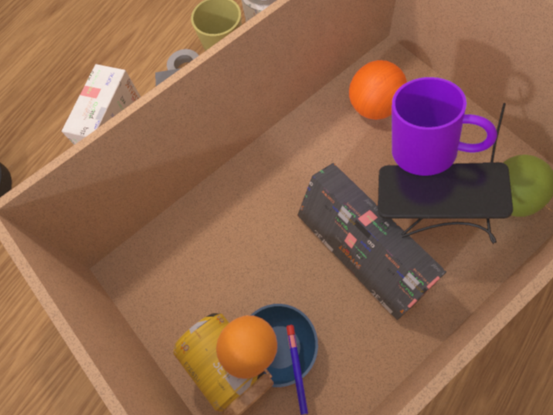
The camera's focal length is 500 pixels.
In camera coordinates, the point at x=97, y=250 has a depth of 66.9 centimetres.
The camera sees the jar located at x=212, y=374 at a depth of 52.4 centimetres.
The distance of the phone located at x=446, y=192 from the point at x=405, y=59 is about 30.2 centimetres.
The camera sees the phone located at x=446, y=192 at a depth of 56.4 centimetres.
